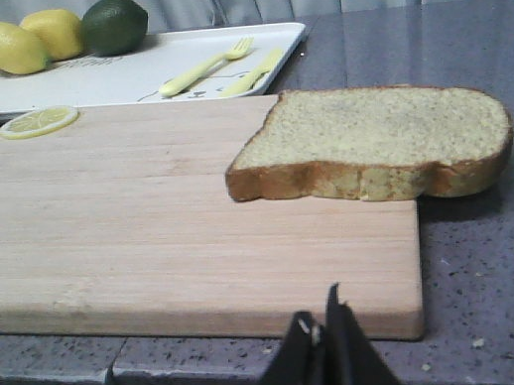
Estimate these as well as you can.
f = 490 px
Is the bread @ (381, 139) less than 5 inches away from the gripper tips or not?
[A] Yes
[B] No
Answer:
B
